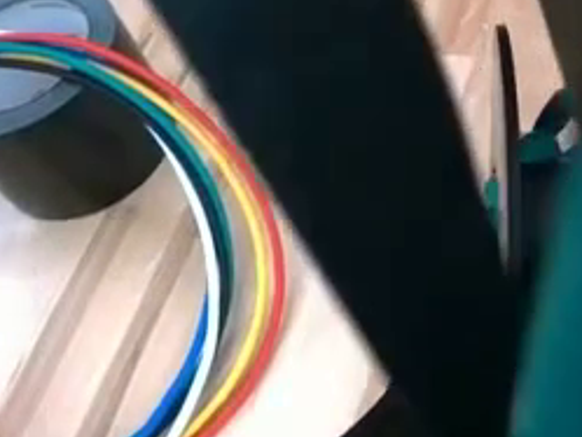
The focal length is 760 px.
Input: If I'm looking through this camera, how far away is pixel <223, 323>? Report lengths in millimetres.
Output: 355 mm
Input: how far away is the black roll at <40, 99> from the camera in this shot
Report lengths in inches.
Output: 14.7 in
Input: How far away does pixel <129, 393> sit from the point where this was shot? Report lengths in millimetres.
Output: 364 mm
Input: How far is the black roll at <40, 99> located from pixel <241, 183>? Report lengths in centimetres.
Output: 10.2 cm
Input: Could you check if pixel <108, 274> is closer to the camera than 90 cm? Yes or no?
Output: yes
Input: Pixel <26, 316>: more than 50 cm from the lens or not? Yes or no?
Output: no
